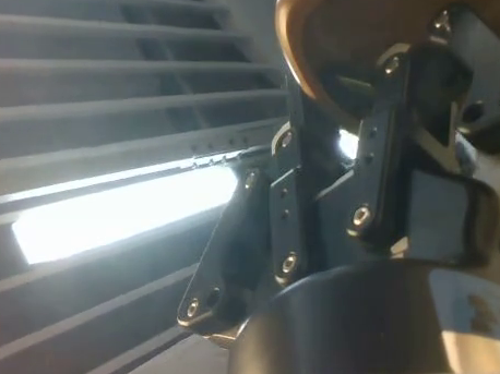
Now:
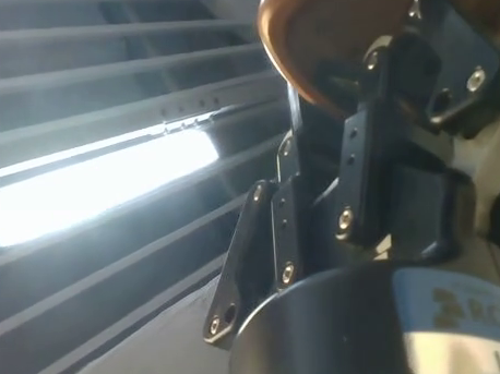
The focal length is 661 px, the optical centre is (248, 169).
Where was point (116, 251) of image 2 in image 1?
[137, 278]
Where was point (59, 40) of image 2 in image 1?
[99, 72]
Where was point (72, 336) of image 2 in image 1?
[89, 359]
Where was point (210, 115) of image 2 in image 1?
[238, 153]
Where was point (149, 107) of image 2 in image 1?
[180, 141]
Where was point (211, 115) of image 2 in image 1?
[239, 153]
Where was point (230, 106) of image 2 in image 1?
[258, 146]
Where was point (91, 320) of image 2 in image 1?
[108, 344]
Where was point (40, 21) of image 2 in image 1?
[83, 53]
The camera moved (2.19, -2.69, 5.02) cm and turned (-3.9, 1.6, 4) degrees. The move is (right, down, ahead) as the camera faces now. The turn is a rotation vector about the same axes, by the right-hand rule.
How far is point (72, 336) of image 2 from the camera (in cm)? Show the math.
Match in image 1: (89, 359)
Lens distortion: small
With the camera's turn undone = (89, 359) rotated by (3.9, -1.6, -4) degrees = (84, 323)
Disparity in y = 323 - 336 = -13 px
Pixels from centre = 323 - 169 = 154 px
Depth = (focal length · move down - pixels from centre · move ahead) / disparity = (661 · (-2.69) - 154 · 5.02) / (-13) = (-1778.09 - 773.08) / (-13) = -2551.17 / (-13) = 196.2 cm
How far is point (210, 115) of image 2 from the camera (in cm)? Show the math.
Match in image 1: (238, 153)
Lens distortion: small
With the camera's turn undone = (238, 153) rotated by (3.9, -1.6, -4) degrees = (217, 109)
Disparity in x = 217 - 210 = 7 px, too small to triangulate
Estimated depth ≈ 257.7 cm
